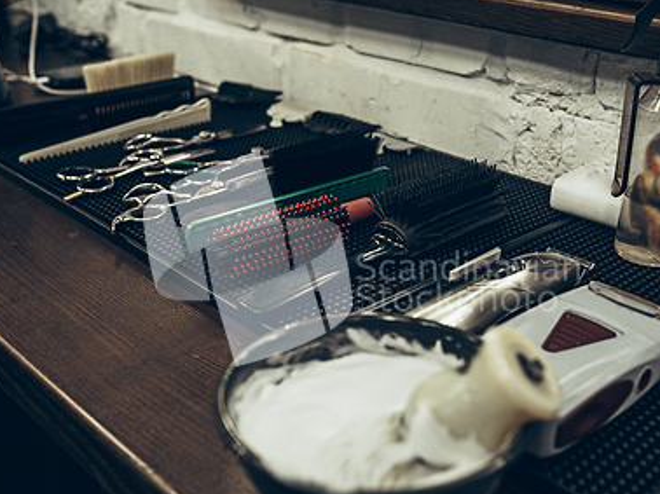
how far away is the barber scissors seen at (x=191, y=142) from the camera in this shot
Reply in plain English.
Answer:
The depth is 33.4 inches.
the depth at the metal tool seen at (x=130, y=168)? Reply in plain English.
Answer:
31.2 inches from the camera.
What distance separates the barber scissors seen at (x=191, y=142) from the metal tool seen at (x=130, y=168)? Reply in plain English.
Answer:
About 3.0 inches apart.
